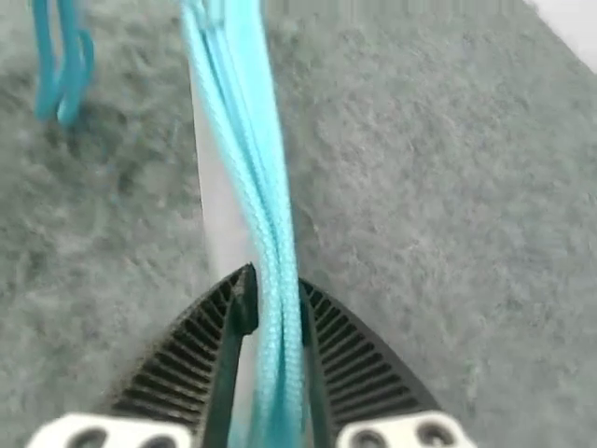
Pixel (82,364) or pixel (441,171), farther from camera? Answer in JSON.
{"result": "pixel (441,171)"}
Pixel (300,202) or pixel (442,164), farther from camera? Answer in JSON.
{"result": "pixel (442,164)"}
Pixel (148,431) or pixel (566,267), farther from camera? Answer in JSON.
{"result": "pixel (566,267)"}
Find the depth of pixel (129,46). [inches] Answer in JSON.
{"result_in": 8.1}
Now find how far pixel (148,431) is from pixel (82,364). [inches] Answer in JSON.
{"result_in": 4.9}
